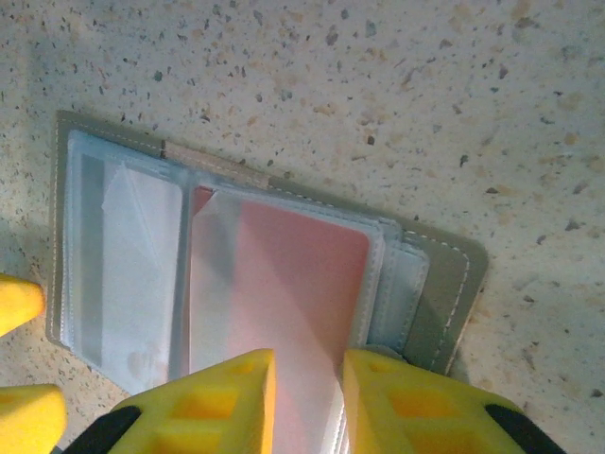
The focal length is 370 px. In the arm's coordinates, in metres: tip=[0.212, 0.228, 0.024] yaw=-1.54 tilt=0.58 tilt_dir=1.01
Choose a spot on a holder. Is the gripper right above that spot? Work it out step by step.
Holder: at (453, 273)
Going straight down, the gripper lands at: (320, 358)
Error right in the image ≈ 0.031 m
Error up in the image ≈ 0.025 m
Image right, in the arm's axes = (cos(yaw), sin(yaw)) = (cos(-1.54), sin(-1.54)) = (0.031, -1.000)
Image up, in the arm's axes = (-sin(yaw), cos(yaw)) = (1.000, 0.031)
Move = error right × image right + error up × image up = 0.031 × (0.031, -1.000) + 0.025 × (1.000, 0.031) = (0.026, -0.030) m
Target = tip + move = (0.212, 0.228) + (0.026, -0.030) = (0.238, 0.198) m
Length of the move = √(0.026² + (-0.030)²) = 0.040 m
Lined up (within 0.02 m)? 0.040 ≥ 0.02, so no
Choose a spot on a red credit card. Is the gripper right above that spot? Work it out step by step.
Red credit card: at (293, 273)
Going straight down, the gripper lands at: (320, 358)
Error right in the image ≈ -0.007 m
Error up in the image ≈ 0.022 m
Image right, in the arm's axes = (cos(yaw), sin(yaw)) = (cos(-1.54), sin(-1.54)) = (0.031, -1.000)
Image up, in the arm's axes = (-sin(yaw), cos(yaw)) = (1.000, 0.031)
Move = error right × image right + error up × image up = -0.007 × (0.031, -1.000) + 0.022 × (1.000, 0.031) = (0.022, 0.008) m
Target = tip + move = (0.212, 0.228) + (0.022, 0.008) = (0.234, 0.236) m
Length of the move = √(0.022² + 0.008²) = 0.023 m
Lined up (within 0.02 m)? 0.023 ≥ 0.02, so no
